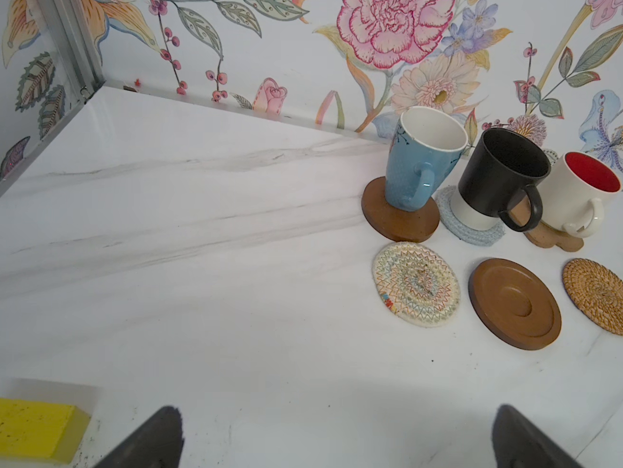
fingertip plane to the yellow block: 0.071 metres
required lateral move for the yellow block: left
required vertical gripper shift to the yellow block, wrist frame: 0.103 metres down
